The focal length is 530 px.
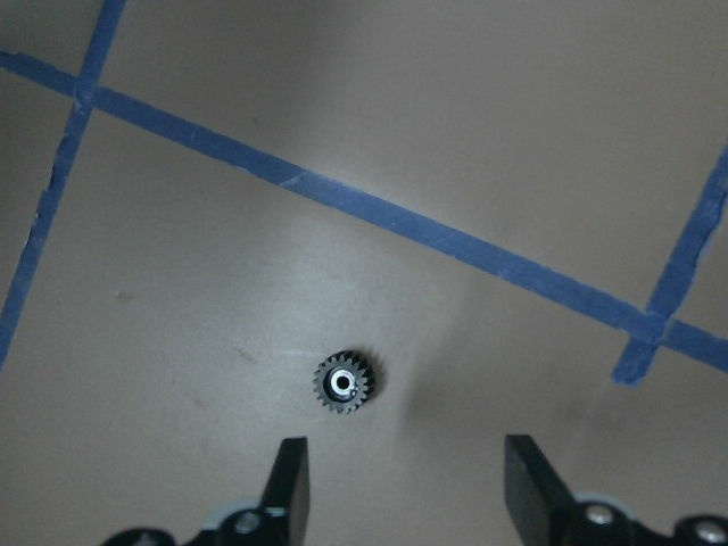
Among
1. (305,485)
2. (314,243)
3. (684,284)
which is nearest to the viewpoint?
(305,485)

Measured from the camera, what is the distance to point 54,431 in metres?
0.236

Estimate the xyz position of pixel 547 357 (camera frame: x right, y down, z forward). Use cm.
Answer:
(6.4, 3.0, 18.8)

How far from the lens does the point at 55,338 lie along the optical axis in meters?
0.234

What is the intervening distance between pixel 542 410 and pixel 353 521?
0.278 feet

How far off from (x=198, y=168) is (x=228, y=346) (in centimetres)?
7.4

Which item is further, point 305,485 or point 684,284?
point 684,284

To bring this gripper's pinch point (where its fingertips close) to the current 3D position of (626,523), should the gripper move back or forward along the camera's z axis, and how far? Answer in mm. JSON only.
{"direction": "back", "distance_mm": 54}

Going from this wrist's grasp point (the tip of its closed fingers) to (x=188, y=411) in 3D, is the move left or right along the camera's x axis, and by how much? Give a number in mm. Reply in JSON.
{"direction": "left", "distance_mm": 86}

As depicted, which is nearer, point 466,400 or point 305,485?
point 305,485

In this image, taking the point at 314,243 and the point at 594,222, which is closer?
the point at 594,222

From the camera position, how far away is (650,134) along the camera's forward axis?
0.587ft

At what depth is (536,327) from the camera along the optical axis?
7.43 inches

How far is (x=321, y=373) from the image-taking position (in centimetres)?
20.2

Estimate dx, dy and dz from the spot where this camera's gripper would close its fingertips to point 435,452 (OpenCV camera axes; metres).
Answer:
(0.014, 0.009, 0.038)

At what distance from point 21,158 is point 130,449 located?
138mm

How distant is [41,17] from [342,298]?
0.604 ft

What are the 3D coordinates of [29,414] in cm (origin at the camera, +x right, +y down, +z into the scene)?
(-15.3, 6.4, 23.8)

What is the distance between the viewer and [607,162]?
0.182m

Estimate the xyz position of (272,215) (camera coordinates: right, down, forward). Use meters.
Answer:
(-0.037, -0.023, 0.210)

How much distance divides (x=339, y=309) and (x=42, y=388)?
143 mm

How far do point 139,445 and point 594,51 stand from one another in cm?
23.5

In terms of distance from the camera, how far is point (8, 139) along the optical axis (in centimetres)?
23.7

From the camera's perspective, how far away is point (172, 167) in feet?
0.719

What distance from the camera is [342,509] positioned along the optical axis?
20.7 cm

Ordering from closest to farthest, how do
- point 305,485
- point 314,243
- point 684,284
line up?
point 305,485 → point 684,284 → point 314,243

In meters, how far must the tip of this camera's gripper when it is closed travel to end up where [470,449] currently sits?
0.045
